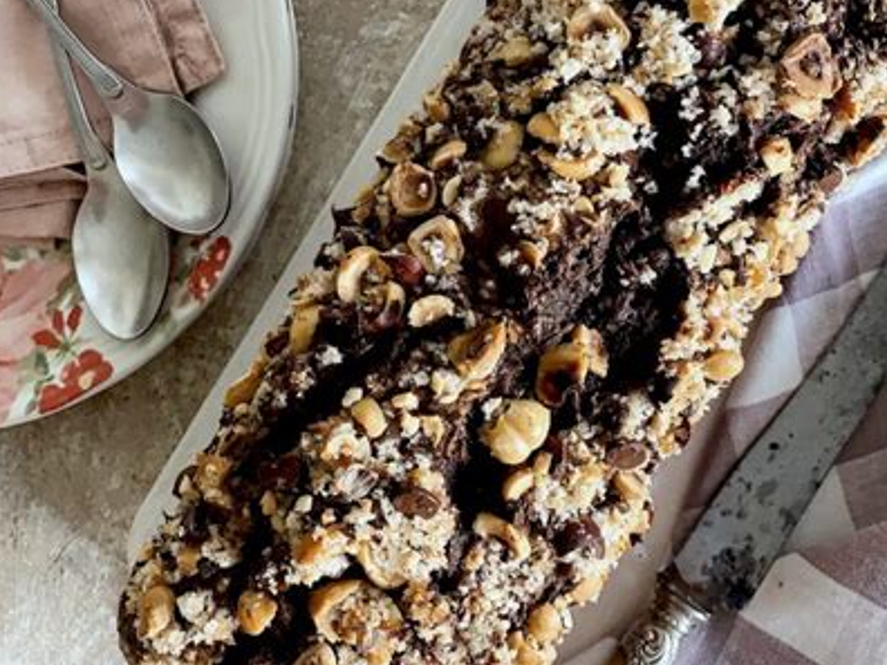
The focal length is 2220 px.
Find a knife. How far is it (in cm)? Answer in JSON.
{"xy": [713, 565], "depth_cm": 60.0}
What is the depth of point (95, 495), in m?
0.640
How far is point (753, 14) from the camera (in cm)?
50.8
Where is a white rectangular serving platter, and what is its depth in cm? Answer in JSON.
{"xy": [359, 175], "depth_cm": 61.4}
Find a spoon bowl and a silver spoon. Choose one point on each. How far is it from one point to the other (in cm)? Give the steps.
Spoon bowl: at (119, 256), depth ≈ 60.7 cm
Silver spoon: at (106, 200), depth ≈ 60.9 cm
Difference in the image plane ≈ 1.6 cm
Depth difference = 60.9 - 60.7 = 0.2 cm
Straight-line distance = √(difference in the image plane² + depth difference²) = √(1.6² + 0.2²) = 1.6 cm
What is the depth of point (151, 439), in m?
0.639
